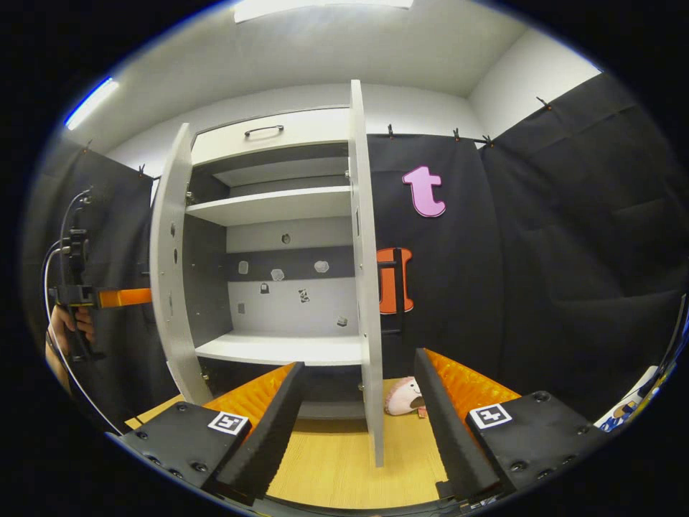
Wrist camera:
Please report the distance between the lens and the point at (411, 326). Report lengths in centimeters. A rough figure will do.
76cm.

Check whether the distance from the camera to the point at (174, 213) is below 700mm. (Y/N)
Y.

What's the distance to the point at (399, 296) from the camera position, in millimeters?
753mm.

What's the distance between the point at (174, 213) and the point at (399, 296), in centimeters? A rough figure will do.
71cm.

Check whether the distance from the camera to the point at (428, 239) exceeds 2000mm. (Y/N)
N.

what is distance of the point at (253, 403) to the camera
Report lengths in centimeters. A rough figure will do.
9cm.

